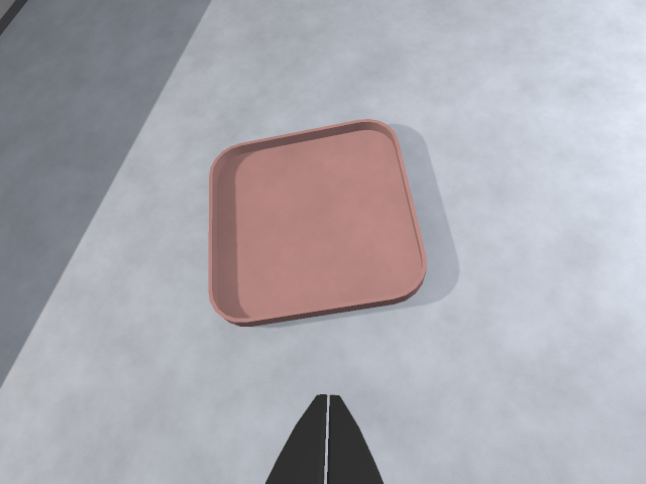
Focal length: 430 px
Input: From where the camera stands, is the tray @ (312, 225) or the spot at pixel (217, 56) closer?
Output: the tray @ (312, 225)
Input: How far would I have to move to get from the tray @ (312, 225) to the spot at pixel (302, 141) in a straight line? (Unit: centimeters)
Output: 11.7 cm
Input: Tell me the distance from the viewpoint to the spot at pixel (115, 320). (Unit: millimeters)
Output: 462 mm
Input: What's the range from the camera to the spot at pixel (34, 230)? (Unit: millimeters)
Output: 533 mm
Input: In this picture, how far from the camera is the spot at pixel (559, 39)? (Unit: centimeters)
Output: 52.9 cm
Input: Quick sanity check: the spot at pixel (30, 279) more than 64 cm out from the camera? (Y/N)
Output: N
